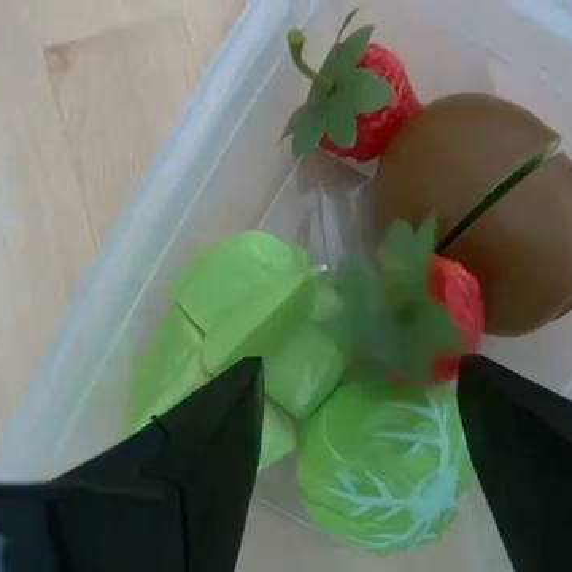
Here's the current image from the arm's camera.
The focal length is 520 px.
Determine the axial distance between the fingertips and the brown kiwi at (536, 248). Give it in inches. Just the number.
0.9

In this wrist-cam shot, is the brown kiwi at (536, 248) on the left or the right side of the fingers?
right

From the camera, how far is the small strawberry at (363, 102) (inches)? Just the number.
5.3

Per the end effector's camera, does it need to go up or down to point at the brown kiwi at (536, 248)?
up

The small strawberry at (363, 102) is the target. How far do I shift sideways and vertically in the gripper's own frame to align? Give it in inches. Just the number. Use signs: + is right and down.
(0.1, -2.1)

